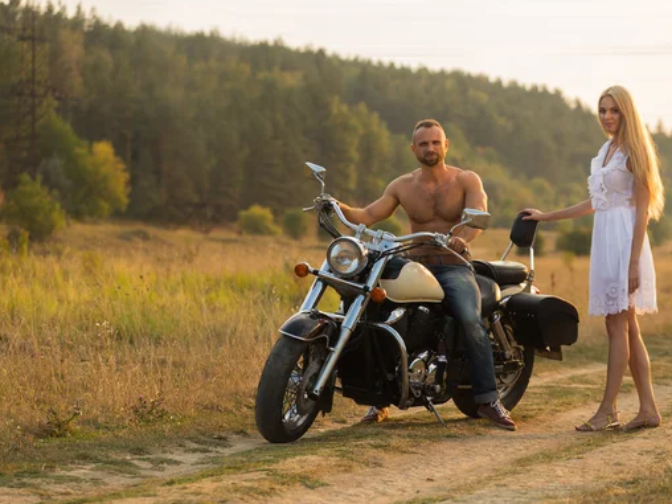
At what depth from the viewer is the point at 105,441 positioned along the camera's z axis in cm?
769

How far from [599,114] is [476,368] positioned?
6.53ft

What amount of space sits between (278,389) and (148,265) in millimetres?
14915

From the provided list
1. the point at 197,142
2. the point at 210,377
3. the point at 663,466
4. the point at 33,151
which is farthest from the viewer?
the point at 197,142

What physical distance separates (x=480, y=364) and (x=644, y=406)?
4.24ft

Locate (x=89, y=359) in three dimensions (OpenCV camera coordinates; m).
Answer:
(-2.13, 0.93, 10.18)

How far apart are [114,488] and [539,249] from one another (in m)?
59.1

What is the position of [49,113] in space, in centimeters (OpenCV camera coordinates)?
(-1616, -784, 6653)

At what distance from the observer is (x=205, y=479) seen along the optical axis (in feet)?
20.5

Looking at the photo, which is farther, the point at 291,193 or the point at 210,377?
the point at 291,193

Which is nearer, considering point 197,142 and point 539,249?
point 539,249

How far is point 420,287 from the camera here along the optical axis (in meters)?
7.71

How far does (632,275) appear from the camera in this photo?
8.20 m

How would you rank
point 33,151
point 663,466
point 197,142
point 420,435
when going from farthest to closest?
point 197,142 → point 33,151 → point 420,435 → point 663,466

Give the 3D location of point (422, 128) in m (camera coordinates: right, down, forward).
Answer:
(0.61, -0.86, 8.24)

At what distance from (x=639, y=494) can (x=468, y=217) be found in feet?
7.19

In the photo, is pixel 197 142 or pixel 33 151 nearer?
pixel 33 151

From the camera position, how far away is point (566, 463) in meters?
6.90

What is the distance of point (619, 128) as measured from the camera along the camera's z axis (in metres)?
8.26

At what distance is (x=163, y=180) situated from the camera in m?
75.8

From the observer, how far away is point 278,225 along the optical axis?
7113cm

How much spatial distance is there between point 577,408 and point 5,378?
454 centimetres

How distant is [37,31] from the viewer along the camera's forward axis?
71.6 m
